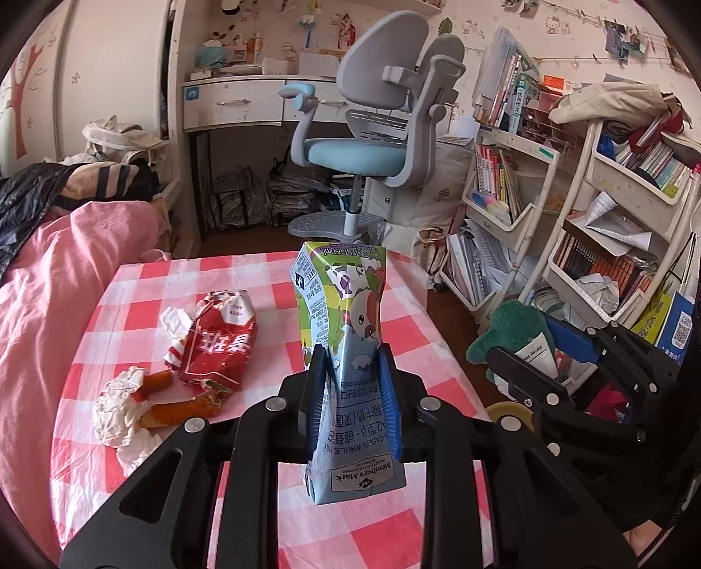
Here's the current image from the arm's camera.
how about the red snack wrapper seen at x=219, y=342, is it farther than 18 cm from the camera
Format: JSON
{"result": true}
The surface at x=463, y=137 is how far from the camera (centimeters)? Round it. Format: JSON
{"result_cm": 96}
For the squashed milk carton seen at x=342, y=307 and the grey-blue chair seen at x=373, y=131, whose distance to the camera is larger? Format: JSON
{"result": "grey-blue chair"}
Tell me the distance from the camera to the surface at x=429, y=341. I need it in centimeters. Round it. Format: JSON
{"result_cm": 33}
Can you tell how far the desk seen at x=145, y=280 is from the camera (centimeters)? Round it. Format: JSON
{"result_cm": 34}
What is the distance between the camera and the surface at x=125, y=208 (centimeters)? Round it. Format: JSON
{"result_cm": 44}
